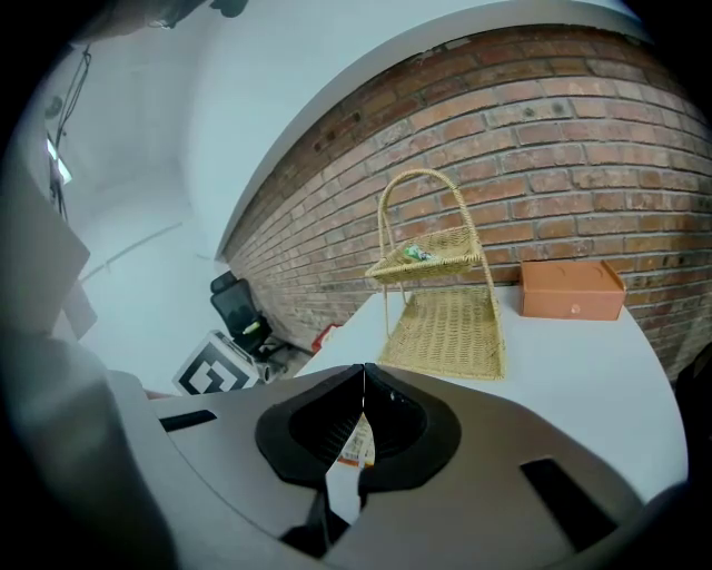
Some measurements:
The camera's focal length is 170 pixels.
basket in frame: YES.
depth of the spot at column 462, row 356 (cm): 27.2
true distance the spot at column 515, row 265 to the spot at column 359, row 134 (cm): 61.2
